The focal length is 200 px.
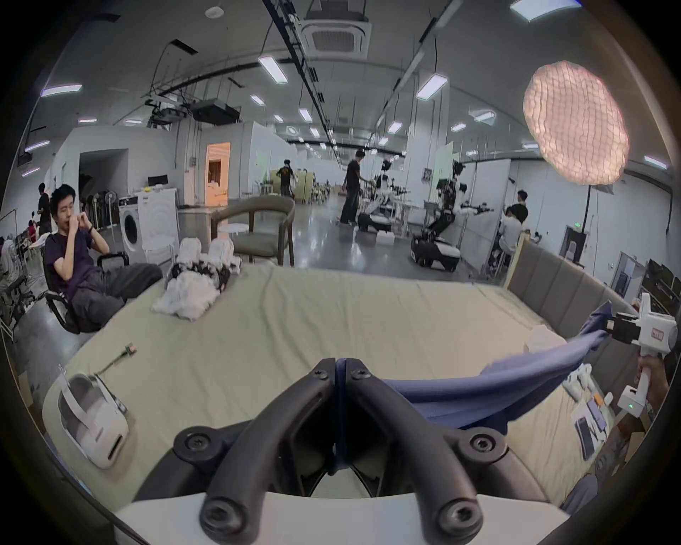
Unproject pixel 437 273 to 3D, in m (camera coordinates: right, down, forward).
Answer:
(1.302, 0.002, 2.529)

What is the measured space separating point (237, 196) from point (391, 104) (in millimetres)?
6232

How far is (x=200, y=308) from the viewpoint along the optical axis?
0.555 meters

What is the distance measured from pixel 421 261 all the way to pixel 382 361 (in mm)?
2381

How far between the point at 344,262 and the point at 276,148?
6.454 metres

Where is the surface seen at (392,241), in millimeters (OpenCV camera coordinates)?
(902, -562, 3453)

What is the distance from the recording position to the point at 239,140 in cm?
529.4

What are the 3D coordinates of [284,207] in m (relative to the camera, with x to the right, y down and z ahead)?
(-0.458, -0.533, 1.540)

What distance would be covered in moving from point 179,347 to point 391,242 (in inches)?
134.78

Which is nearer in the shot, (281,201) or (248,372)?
(248,372)

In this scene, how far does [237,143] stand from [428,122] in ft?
20.232

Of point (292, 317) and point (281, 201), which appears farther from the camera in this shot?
point (281, 201)

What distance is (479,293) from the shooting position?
94.8cm

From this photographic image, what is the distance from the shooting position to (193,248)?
2.501 feet

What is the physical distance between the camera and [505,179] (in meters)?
1.921

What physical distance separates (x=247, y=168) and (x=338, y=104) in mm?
4130

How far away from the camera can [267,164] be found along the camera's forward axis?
6.508 meters

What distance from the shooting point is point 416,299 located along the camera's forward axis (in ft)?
2.754

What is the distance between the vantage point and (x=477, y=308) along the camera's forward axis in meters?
0.812

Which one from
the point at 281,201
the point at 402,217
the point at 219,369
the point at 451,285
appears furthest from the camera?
the point at 402,217

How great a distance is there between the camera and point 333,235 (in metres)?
3.735

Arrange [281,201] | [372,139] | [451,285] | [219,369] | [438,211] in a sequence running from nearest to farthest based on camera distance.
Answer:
[219,369] → [451,285] → [281,201] → [438,211] → [372,139]

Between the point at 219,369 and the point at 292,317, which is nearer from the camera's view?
the point at 219,369
